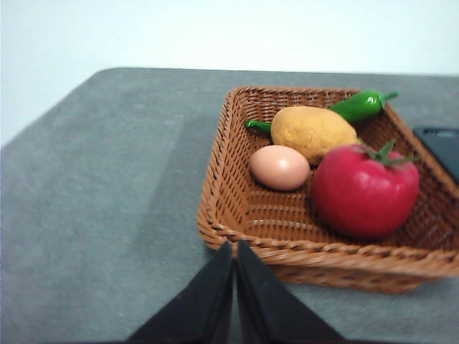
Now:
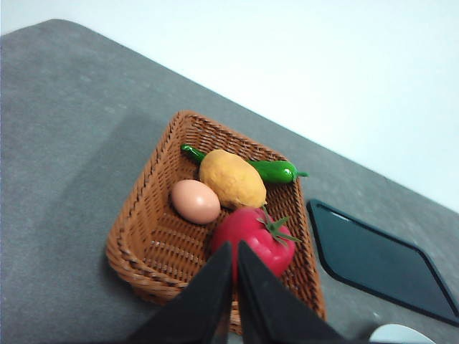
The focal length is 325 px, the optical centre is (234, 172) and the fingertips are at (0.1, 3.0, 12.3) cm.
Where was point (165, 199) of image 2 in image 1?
[247, 178]
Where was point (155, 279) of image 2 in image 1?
[262, 246]
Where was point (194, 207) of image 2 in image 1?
[280, 172]
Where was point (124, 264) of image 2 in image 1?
[222, 240]
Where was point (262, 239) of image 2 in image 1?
[372, 170]
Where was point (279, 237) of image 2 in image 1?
[392, 163]
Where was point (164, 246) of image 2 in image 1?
[264, 223]
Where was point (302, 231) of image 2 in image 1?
[418, 155]
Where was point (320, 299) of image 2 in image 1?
out of view
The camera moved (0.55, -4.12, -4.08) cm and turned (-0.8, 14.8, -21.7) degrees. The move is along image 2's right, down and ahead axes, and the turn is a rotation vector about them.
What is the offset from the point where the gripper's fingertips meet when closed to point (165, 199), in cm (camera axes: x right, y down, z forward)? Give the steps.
Same point in image 1: (247, 178)
Lens distortion: small
Without the rotation = (247, 178) rotated by (0.8, -14.8, 21.7) degrees = (162, 162)
Shift in y = 162 - 199 = -37 px
Pixels from centre = 162 - 172 = -10 px
Depth = (focal length × move down - pixels from centre × move ahead) / shift = (325 × (-4.12) - (-10) × (-4.08)) / (-37) = (-1339 - 40.8) / (-37) = -1379.8 / (-37) = 37.3 cm
Right of the camera = (x - centre x) × depth / focal length = (165 - 234) × 37.3 / 325 = -7.9 cm
Down from the camera = (y - centre y) × depth / focal length = (199 - 172) × 37.3 / 325 = 3.1 cm
From the fingertips = (right, down, depth) - fingertips = (-7.9, 3.1, 37.3) - (0.1, 3.0, 12.3) = (-8.0, 0.1, 25.0) cm
Would closing now pinch that exact spot? no
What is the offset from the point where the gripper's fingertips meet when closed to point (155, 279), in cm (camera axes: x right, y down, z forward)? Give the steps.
Same point in image 1: (262, 246)
Lens distortion: small
Without the rotation = (262, 246) rotated by (0.8, -14.8, 21.7) degrees = (150, 232)
Shift in y = 232 - 279 = -47 px
Pixels from centre = 232 - 172 = 60 px
Depth = (focal length × move down - pixels from centre × move ahead) / shift = (325 × (-4.12) - 60 × (-4.08)) / (-47) = (-1339 - (-244.8)) / (-47) = -1094.2 / (-47) = 23.3 cm
Right of the camera = (x - centre x) × depth / focal length = (155 - 234) × 23.3 / 325 = -5.7 cm
Down from the camera = (y - centre y) × depth / focal length = (279 - 172) × 23.3 / 325 = 7.7 cm
From the fingertips = (right, down, depth) - fingertips = (-5.7, 7.7, 23.3) - (0.1, 3.0, 12.3) = (-5.8, 4.7, 11.0) cm
Would closing now pinch that exact spot? no
